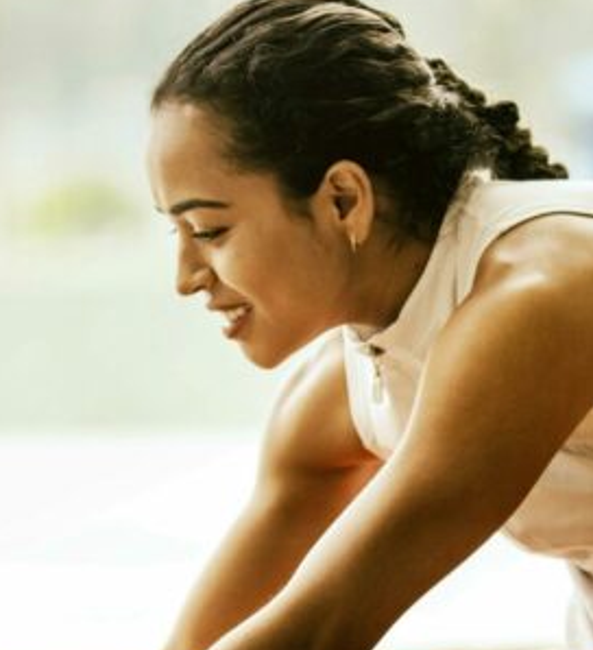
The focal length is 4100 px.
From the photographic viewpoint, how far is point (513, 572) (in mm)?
7670

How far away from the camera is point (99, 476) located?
290 inches

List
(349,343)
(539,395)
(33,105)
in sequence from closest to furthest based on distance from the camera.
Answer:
(539,395), (349,343), (33,105)

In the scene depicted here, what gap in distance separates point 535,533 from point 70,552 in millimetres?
3913

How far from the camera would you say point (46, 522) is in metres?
7.23

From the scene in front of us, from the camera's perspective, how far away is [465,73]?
760 cm

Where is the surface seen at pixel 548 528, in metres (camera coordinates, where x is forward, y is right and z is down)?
(3.40, 0.21, 0.17)

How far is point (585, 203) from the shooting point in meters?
3.25

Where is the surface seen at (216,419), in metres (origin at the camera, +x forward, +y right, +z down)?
(7.53, -0.15, 0.17)

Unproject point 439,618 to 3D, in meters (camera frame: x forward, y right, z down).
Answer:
(7.51, 0.26, 0.54)

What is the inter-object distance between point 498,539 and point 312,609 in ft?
15.5

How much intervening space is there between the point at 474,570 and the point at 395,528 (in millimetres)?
4640

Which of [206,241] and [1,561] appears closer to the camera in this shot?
[206,241]

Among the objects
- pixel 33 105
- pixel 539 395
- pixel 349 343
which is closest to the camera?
pixel 539 395

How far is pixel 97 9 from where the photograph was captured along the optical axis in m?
7.17

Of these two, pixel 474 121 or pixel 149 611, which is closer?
pixel 474 121

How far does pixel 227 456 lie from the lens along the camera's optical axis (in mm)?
7563

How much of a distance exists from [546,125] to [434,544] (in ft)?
15.5

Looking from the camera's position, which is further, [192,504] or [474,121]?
[192,504]

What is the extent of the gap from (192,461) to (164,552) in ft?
0.64

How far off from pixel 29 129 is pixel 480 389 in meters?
4.10

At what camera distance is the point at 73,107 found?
717 centimetres

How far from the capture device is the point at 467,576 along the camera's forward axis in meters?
7.64
